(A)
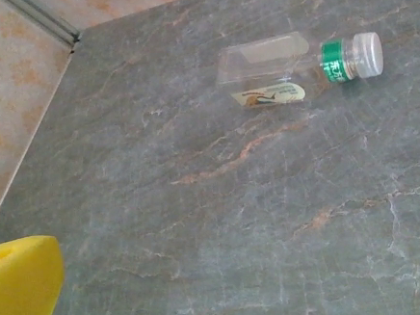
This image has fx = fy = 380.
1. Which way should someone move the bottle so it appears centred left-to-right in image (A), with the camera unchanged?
left
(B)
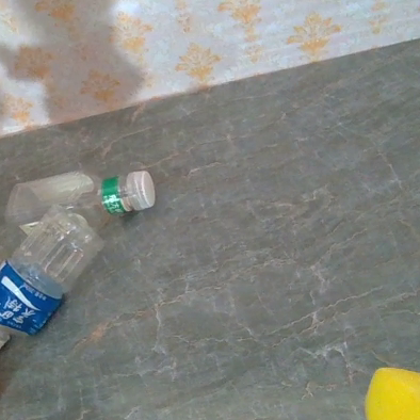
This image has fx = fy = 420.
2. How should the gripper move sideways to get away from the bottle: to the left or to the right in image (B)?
right
